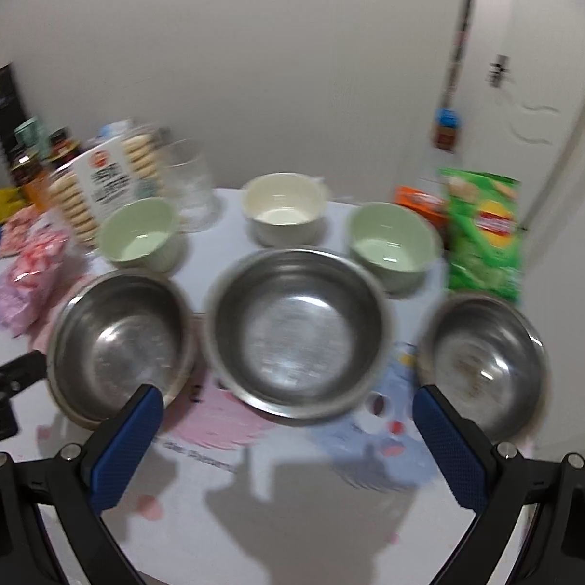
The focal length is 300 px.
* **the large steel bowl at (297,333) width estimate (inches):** 7
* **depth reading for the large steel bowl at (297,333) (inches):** 13
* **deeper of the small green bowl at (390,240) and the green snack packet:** small green bowl
